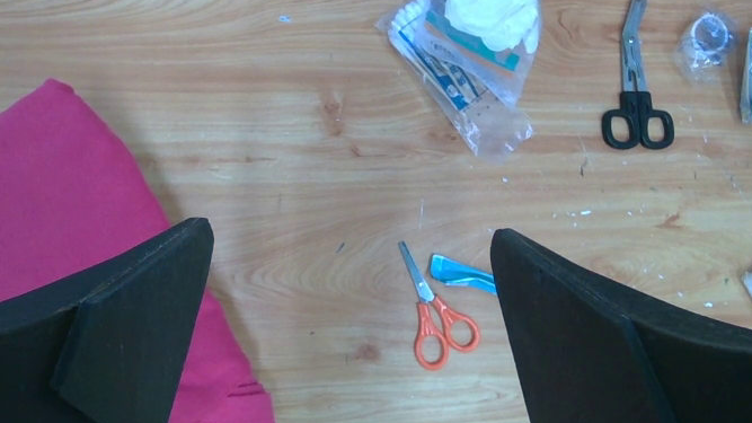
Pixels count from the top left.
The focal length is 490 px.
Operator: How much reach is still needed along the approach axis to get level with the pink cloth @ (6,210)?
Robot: Approximately 6.8 centimetres
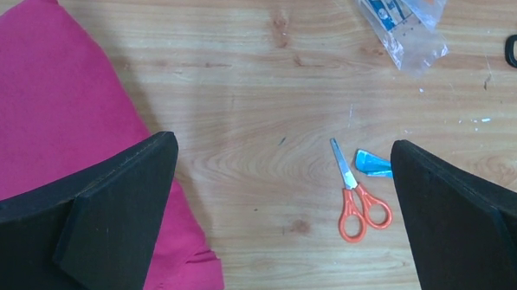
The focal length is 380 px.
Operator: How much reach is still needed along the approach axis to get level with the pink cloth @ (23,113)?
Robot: Approximately 6.0 centimetres
